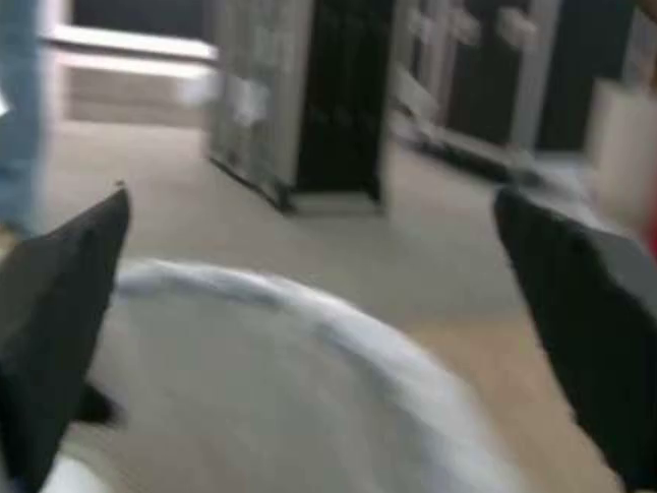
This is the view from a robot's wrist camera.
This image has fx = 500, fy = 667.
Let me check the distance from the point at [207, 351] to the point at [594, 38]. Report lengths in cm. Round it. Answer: ~306 cm
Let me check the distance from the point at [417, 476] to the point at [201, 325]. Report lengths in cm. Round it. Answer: ~11 cm
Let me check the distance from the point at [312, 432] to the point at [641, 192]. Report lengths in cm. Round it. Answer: ~203 cm
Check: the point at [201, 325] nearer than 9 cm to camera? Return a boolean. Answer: false
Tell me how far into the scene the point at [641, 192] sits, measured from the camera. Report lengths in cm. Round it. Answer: Estimated at 188 cm.
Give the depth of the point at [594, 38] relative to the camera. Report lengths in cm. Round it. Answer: Depth: 274 cm.
